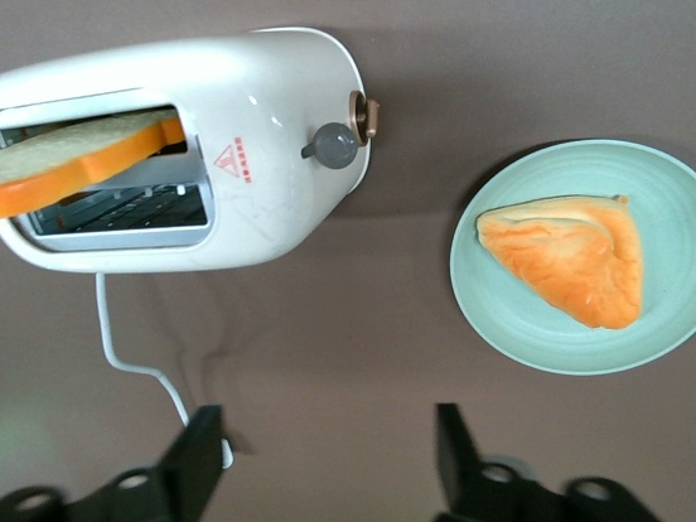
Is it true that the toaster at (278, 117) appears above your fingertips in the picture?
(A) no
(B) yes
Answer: B
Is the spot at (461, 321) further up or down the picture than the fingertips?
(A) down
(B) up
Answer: B
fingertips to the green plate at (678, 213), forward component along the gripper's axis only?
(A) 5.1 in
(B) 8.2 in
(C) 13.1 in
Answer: B
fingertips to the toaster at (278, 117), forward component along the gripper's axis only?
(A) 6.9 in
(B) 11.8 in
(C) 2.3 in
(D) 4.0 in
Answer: D
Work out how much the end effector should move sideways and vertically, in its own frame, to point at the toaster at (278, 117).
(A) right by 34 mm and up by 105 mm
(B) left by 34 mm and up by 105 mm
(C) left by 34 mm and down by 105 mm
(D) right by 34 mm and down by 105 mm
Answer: B
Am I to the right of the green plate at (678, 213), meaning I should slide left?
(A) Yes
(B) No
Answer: B
